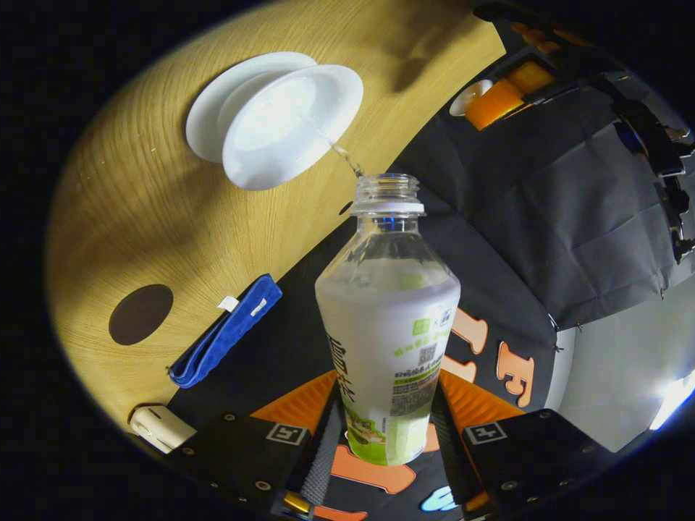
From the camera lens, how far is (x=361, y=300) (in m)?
0.072

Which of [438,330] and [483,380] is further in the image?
[483,380]

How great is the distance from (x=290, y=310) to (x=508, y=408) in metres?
0.537

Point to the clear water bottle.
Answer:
[387, 318]

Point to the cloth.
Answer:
(224, 340)

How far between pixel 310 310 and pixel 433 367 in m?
0.509

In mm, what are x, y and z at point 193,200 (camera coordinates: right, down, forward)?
(-125, -54, 148)

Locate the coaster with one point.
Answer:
(140, 313)

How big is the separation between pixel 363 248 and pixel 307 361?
50.1cm

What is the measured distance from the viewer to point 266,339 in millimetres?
504

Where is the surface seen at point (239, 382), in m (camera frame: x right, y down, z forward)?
(-0.265, 0.312, 0.426)

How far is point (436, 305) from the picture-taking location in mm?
70

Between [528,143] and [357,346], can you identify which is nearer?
[357,346]

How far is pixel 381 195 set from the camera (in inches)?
3.32

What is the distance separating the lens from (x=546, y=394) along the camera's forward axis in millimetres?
667

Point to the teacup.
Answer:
[289, 119]

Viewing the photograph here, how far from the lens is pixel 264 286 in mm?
482

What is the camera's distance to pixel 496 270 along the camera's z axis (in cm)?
82.6

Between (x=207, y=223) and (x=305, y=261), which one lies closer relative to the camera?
(x=207, y=223)

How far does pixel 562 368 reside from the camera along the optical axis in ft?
2.644

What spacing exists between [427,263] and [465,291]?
77.8 centimetres
